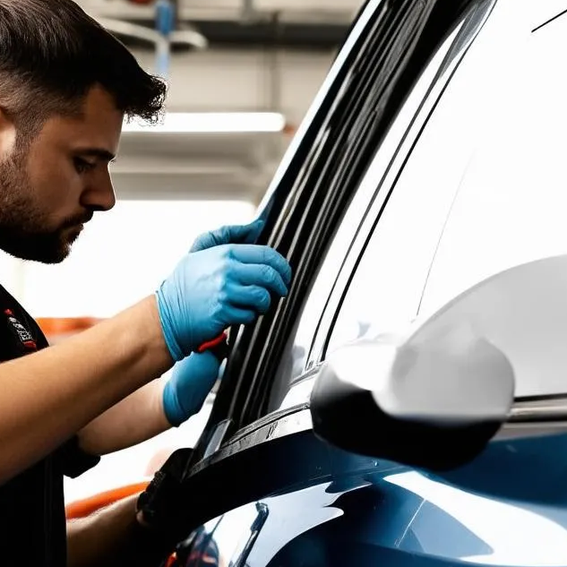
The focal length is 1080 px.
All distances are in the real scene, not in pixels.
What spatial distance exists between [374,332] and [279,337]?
495 millimetres

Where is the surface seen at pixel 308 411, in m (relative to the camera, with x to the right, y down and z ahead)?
(0.02, 0.12, 1.02)

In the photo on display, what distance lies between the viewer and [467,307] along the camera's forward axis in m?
0.66

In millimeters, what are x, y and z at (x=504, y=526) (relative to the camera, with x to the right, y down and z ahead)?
(134, 147, 657)

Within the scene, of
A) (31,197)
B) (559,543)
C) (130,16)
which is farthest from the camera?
(130,16)

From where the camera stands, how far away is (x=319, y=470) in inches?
39.4

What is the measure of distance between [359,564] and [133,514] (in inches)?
43.7

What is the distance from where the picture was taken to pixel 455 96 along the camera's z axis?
108 cm

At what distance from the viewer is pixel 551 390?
0.64 metres

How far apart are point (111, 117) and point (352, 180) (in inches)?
21.1

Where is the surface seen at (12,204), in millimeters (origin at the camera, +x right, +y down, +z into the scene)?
(-417, -122, 1687)

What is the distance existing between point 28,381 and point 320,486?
0.42 meters

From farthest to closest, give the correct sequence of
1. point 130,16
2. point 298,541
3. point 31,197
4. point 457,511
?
point 130,16
point 31,197
point 298,541
point 457,511

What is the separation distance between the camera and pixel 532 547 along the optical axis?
0.62m

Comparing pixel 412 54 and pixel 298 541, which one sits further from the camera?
pixel 412 54

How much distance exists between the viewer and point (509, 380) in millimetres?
627

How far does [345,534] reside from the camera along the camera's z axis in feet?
2.91

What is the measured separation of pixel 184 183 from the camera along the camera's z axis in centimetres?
1485

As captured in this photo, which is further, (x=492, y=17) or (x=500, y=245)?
(x=492, y=17)

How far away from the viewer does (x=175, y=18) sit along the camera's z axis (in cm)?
1017

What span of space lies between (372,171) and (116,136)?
612mm

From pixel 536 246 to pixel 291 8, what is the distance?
1137 cm

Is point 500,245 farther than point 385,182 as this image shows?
No
